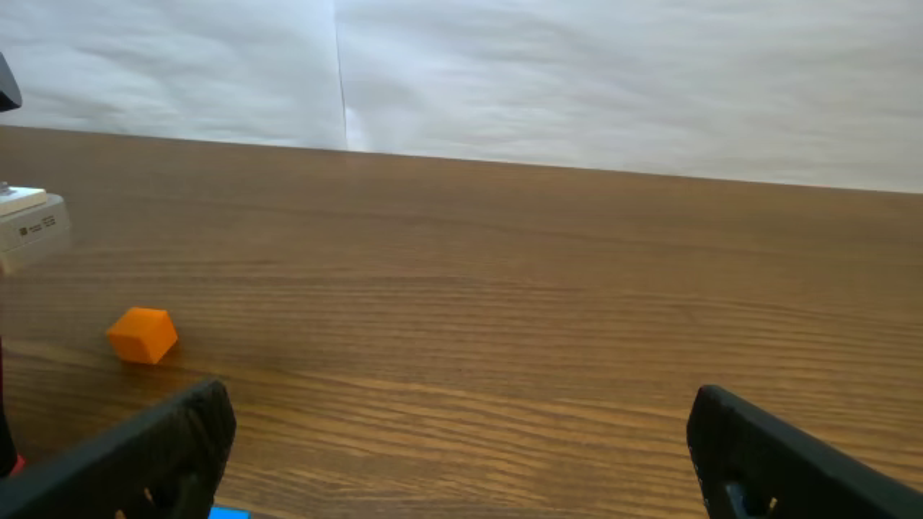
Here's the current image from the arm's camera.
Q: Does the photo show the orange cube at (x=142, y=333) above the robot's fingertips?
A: Yep
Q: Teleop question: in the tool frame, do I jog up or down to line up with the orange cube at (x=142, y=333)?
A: Down
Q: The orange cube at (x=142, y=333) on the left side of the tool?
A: Yep
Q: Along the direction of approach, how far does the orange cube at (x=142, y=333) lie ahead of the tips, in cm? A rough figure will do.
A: 18 cm
